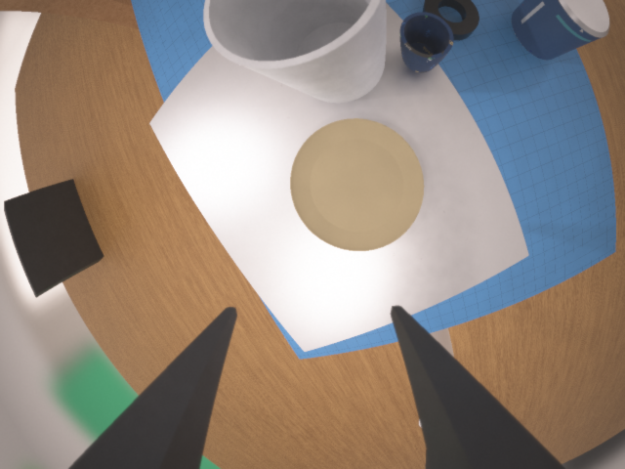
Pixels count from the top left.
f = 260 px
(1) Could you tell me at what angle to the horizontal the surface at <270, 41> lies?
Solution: 89°.
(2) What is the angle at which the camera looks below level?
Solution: 64°.
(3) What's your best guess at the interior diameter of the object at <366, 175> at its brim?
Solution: 15.0 centimeters.
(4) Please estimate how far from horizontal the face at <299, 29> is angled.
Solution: 88°.
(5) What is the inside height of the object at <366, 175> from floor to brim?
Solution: 0.9 centimeters.
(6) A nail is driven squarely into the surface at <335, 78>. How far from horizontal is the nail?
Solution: 1°.
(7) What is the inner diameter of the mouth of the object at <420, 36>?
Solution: 4.1 centimeters.
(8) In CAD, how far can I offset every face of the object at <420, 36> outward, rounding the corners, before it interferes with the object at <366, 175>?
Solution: 7.2 centimeters.
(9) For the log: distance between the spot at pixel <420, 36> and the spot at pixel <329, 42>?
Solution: 10.1 centimeters.
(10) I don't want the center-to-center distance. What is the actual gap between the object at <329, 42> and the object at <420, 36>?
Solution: 1.3 centimeters.
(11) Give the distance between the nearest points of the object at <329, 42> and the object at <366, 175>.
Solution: 2.0 centimeters.
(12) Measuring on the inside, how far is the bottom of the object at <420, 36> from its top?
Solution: 6.2 centimeters.
